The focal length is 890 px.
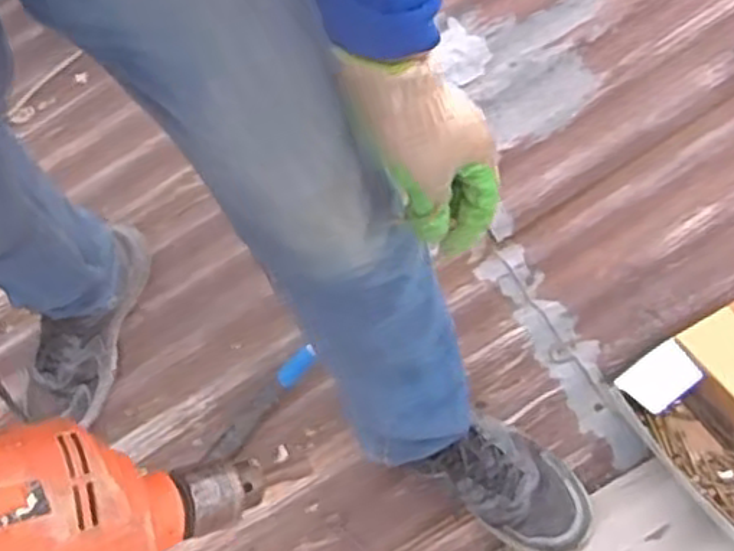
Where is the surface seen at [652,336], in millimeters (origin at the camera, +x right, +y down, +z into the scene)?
(341, 72, 1098)

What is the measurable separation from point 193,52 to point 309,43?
74 millimetres

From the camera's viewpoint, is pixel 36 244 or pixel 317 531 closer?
pixel 36 244

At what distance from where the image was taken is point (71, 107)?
140.4 cm

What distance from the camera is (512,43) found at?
1.270 meters

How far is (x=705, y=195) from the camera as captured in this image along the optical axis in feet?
3.775

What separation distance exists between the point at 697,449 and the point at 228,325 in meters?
0.618

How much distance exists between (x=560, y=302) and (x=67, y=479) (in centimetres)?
78.4

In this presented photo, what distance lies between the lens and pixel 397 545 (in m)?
1.079

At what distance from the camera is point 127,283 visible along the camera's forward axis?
1227 millimetres

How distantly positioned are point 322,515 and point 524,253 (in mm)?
415

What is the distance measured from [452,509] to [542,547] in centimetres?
12.3

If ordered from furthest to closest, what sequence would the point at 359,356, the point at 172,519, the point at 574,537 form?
the point at 574,537 > the point at 359,356 > the point at 172,519

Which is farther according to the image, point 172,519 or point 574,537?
point 574,537

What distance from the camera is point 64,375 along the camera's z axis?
120.5cm

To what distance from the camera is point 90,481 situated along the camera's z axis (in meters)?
0.451

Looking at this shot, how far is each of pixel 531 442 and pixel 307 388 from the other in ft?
0.882

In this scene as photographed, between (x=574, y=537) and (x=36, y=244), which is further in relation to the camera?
(x=574, y=537)

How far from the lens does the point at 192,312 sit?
124.8 centimetres

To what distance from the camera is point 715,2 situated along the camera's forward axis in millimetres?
1233

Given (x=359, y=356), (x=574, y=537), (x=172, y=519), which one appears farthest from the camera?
(x=574, y=537)

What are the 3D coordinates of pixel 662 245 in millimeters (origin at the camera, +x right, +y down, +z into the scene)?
(369, -39, 1144)

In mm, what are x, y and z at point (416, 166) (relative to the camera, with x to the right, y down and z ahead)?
(31, -71, 580)
